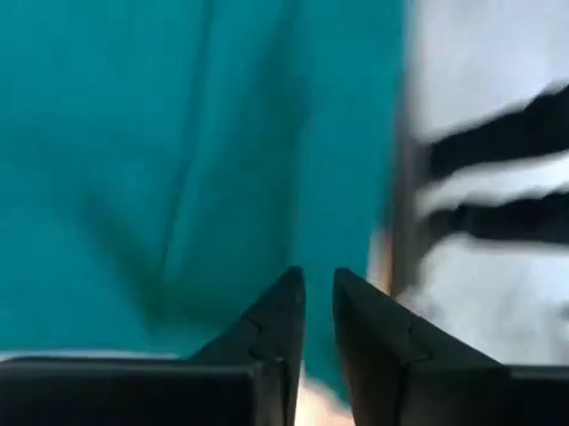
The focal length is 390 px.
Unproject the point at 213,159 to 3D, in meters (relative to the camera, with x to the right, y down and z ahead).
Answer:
(-0.041, -0.032, 0.225)

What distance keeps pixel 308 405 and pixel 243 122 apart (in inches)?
6.80

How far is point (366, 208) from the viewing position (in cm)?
25.1

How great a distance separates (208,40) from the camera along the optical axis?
0.23 metres

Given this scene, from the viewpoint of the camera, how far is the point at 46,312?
19.0cm

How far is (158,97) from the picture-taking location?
220 mm

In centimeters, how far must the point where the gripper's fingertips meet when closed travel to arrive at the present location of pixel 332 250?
13.2

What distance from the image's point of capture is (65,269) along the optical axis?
0.639 ft

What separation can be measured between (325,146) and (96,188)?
0.451 ft

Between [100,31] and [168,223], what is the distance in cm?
11.5

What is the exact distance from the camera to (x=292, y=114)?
244mm

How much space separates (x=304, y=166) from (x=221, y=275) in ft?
0.28

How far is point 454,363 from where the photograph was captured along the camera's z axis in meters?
0.06

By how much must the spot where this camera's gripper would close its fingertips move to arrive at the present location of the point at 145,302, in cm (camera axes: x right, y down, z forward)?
(-8.4, 2.8, 9.5)

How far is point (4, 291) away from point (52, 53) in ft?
0.42

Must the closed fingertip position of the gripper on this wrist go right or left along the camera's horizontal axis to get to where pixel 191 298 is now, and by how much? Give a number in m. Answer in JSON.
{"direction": "left", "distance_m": 0.061}

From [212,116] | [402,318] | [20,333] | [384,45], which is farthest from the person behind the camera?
[384,45]

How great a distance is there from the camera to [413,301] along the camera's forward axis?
0.25 m

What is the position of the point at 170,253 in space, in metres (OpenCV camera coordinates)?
(-0.063, 0.023, 0.211)

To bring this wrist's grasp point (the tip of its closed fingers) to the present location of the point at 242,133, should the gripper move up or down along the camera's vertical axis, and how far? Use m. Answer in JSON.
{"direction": "up", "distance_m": 0.069}

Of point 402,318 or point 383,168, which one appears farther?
point 383,168

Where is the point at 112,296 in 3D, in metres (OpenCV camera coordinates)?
(-0.091, 0.044, 0.200)

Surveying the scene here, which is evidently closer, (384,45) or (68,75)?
(68,75)

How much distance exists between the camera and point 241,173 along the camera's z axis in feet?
0.75

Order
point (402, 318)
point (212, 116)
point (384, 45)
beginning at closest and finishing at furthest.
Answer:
point (402, 318) < point (212, 116) < point (384, 45)

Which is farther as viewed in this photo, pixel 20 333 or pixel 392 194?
pixel 392 194

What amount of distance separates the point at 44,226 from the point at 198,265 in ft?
0.27
